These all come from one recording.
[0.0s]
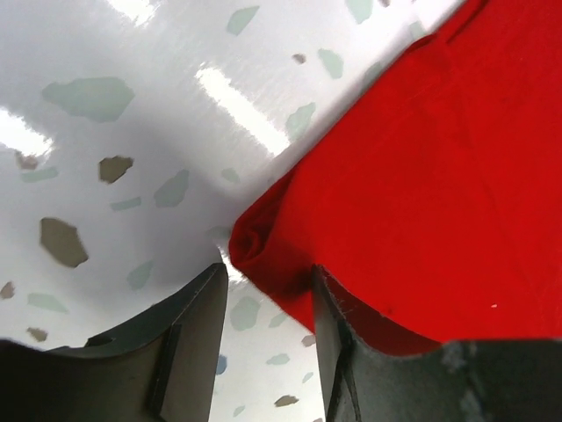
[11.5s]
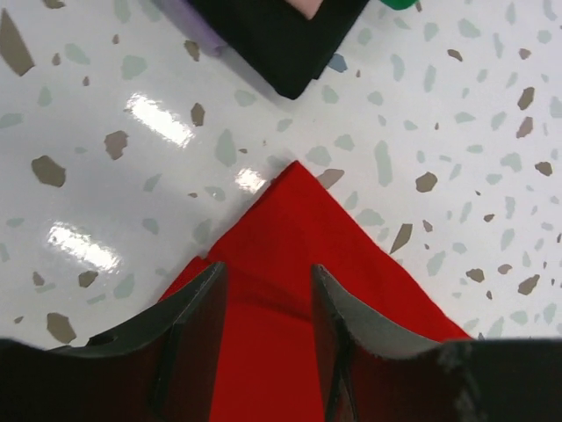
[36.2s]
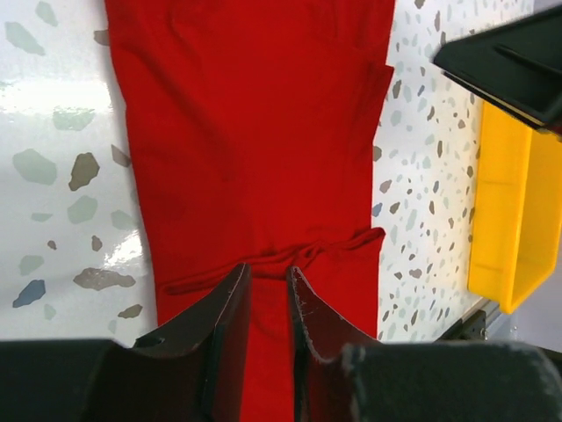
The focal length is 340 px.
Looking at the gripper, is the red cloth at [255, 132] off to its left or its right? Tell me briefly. Left, I think.
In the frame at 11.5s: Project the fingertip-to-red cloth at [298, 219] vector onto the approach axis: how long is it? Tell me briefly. Around 7.0 cm to go.
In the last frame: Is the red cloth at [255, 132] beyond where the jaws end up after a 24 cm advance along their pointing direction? no
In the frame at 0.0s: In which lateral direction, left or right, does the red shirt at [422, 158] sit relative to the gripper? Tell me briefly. Looks like right.
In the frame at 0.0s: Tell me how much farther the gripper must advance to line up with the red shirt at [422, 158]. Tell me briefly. About 5.4 cm, forward only.
